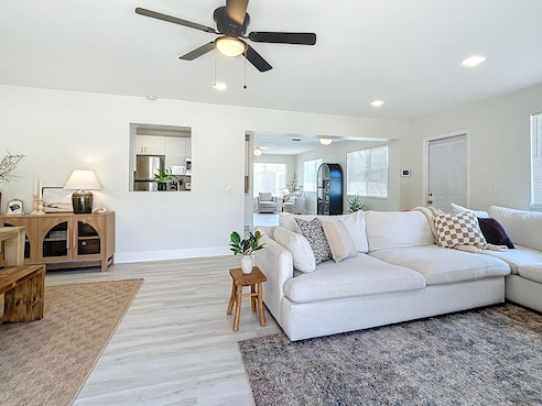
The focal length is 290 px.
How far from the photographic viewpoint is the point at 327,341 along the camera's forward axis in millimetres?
2262

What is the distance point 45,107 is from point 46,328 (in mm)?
3133

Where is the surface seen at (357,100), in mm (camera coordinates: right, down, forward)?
(1350, -1592, 4338)

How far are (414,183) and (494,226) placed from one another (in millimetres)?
2385

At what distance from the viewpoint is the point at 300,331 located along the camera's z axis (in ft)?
7.31

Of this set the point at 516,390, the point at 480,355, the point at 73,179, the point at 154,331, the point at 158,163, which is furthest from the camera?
the point at 158,163

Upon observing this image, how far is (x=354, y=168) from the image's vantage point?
7.83 m

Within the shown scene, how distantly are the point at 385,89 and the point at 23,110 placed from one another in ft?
16.1

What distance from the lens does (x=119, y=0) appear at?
2.03m

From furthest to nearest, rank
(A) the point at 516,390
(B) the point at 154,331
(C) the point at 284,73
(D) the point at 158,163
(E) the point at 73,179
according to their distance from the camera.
1. (D) the point at 158,163
2. (E) the point at 73,179
3. (C) the point at 284,73
4. (B) the point at 154,331
5. (A) the point at 516,390

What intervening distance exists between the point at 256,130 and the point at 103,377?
12.8ft

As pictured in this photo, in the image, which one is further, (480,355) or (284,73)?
(284,73)

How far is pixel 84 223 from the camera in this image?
4140 mm

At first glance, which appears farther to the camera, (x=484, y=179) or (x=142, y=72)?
(x=484, y=179)

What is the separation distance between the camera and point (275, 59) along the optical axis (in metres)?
2.90

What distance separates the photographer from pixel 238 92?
411 cm

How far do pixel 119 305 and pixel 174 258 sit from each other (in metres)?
1.75

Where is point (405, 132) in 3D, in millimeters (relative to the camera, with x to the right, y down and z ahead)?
(2771, -1449, 5697)

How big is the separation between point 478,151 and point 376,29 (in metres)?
3.11

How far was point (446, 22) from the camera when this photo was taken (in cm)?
209

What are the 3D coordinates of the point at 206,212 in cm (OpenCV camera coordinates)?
(-102, 14, 489)

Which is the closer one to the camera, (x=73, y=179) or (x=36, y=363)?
(x=36, y=363)

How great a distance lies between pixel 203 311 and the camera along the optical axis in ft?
9.30
